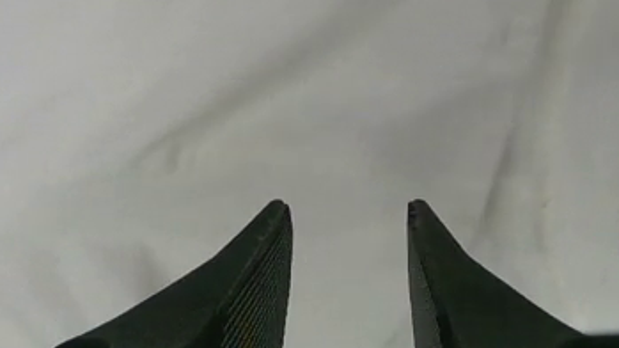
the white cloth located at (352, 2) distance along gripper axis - 6.6 cm.
